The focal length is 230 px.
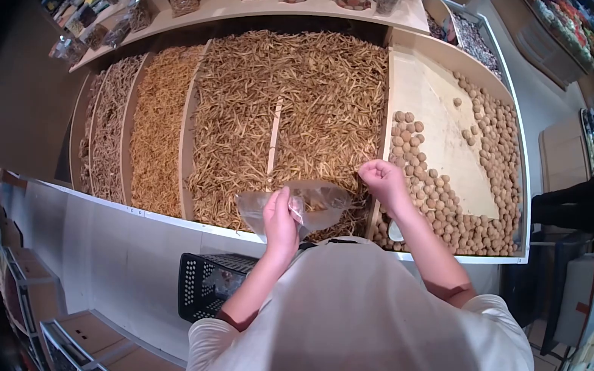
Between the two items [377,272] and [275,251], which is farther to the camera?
[275,251]

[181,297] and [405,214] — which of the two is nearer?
[405,214]

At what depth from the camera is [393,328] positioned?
0.711 ft

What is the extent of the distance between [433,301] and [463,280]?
0.181 metres

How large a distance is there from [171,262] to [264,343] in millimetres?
1774

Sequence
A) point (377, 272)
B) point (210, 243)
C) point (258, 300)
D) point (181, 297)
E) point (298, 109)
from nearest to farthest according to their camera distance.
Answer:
point (377, 272) < point (258, 300) < point (298, 109) < point (181, 297) < point (210, 243)

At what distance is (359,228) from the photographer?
66.8 cm

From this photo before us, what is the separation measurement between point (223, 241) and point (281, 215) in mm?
1127

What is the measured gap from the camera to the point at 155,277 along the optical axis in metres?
1.567

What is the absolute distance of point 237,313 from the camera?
0.394 meters

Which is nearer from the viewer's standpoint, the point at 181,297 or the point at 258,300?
the point at 258,300

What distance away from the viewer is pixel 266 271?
0.408 meters

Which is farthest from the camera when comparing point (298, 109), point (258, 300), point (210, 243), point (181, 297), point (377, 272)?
point (210, 243)

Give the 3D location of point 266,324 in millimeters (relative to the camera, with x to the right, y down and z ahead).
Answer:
(-44, 180, 264)

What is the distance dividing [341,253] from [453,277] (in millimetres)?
237

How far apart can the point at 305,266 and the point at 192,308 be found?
1047mm

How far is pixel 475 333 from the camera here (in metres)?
0.164

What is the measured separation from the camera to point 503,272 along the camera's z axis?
1.176 meters

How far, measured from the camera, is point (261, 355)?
0.212m

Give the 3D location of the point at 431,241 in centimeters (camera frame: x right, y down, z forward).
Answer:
(26.4, 11.0, 39.5)

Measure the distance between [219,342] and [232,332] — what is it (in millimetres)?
48

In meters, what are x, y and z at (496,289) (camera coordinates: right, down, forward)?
(1.515, 0.793, 1.149)

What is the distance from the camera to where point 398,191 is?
1.417 ft
